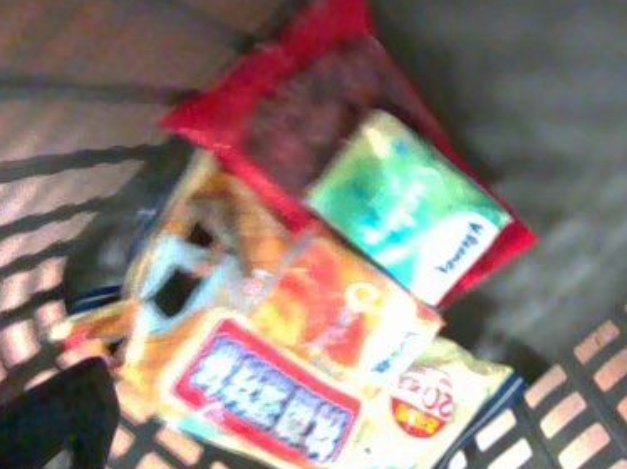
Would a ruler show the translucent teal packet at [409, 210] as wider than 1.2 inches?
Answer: Yes
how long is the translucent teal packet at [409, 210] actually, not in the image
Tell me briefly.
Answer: Around 2.9 inches, longest side.
